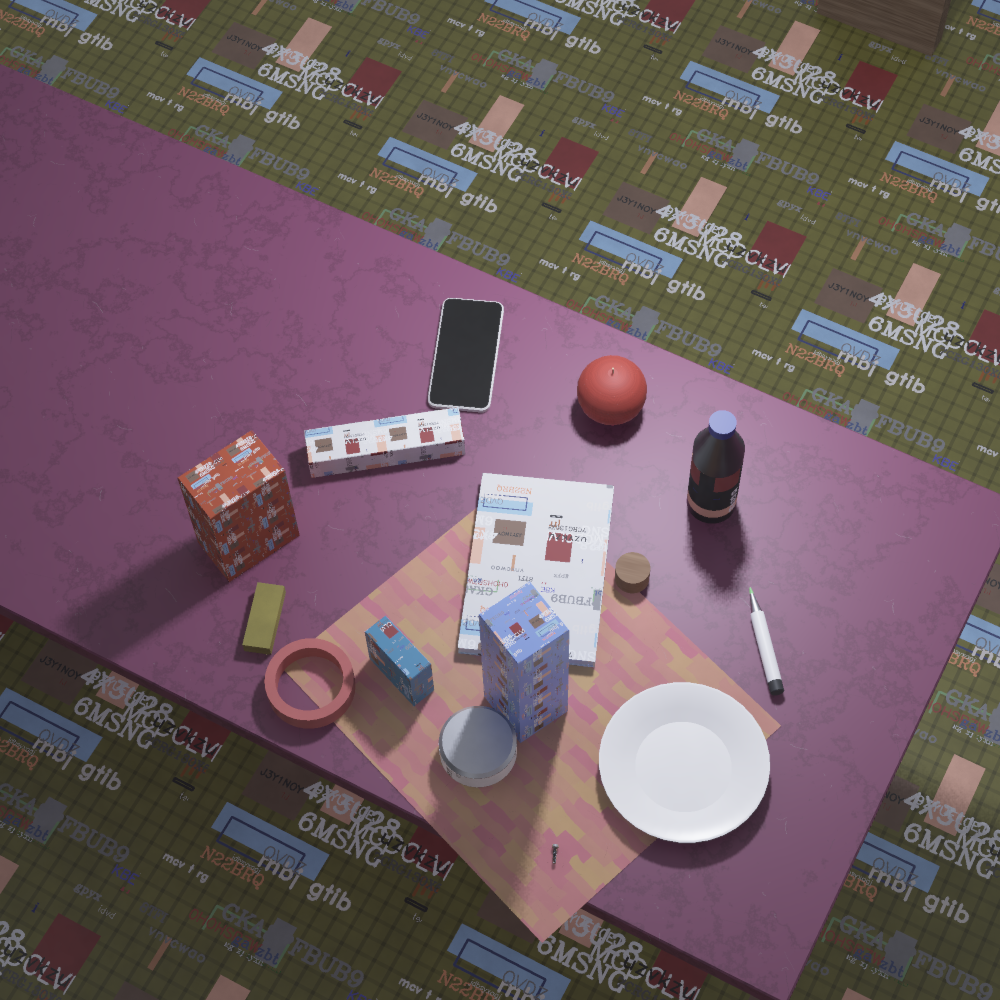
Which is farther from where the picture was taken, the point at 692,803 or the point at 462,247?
the point at 462,247

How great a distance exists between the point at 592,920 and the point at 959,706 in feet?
2.06

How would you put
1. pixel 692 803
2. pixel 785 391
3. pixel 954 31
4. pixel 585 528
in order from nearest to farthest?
pixel 692 803 → pixel 585 528 → pixel 785 391 → pixel 954 31

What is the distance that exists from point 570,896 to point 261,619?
0.47 meters

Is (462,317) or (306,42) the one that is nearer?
(462,317)

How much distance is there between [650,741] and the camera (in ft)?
7.50

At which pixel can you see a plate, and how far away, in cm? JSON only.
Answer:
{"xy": [684, 762], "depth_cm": 227.4}

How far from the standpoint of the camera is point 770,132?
3548 mm

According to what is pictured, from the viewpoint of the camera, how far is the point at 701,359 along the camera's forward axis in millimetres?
3332

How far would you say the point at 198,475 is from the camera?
7.492 feet

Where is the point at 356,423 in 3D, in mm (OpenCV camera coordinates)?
(-169, -90, 2452)

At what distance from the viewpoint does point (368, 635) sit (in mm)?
2279

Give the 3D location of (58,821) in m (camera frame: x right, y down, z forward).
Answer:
(-0.634, 0.461, 2.981)

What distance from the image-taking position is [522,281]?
3.41m

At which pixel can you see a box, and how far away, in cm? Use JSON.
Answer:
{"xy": [239, 505], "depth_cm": 227.8}

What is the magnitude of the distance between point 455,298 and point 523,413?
182 mm

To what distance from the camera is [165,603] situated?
2.38 meters

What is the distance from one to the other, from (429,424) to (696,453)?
13.11 inches

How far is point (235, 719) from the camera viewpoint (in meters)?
2.31
